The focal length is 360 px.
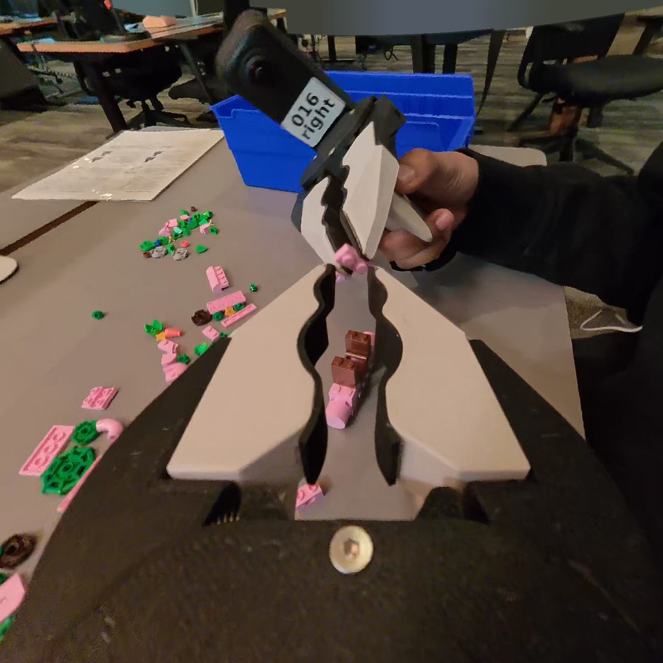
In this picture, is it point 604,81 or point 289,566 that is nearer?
point 289,566

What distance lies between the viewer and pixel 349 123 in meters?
0.221

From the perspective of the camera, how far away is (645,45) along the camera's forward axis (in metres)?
1.513

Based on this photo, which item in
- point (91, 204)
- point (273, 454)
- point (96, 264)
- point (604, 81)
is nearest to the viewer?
point (273, 454)

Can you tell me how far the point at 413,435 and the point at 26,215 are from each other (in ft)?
2.018

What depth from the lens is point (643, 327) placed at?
227 millimetres

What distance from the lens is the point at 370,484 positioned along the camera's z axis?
0.697 ft

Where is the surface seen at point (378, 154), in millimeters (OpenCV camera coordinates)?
(23, -85, 164)

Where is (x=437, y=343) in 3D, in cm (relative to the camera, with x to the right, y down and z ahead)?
(2.9, 0.3, 9.3)

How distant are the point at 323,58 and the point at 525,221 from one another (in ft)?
16.429

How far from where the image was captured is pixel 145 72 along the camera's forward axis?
2140 millimetres

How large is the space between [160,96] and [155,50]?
1.483m

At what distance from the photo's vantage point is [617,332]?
309 millimetres

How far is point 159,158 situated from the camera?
59.5 centimetres

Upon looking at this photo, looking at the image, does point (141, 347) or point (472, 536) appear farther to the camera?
point (141, 347)

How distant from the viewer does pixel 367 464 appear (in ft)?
0.724

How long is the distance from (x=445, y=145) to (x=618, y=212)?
271 millimetres
